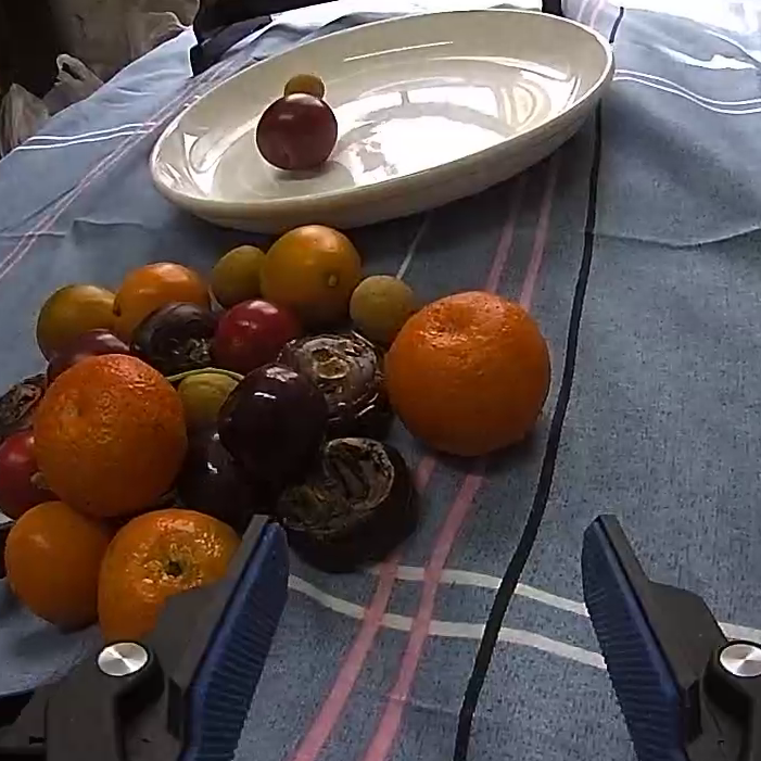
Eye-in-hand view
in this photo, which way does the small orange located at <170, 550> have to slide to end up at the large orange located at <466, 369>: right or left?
right
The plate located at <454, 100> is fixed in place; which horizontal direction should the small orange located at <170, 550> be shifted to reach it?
right
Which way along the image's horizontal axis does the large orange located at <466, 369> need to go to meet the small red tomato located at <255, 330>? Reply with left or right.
left
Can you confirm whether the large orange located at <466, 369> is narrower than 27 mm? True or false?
false
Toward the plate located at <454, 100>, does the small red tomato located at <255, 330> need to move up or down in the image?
up
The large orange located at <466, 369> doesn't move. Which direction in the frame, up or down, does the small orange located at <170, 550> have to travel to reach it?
up
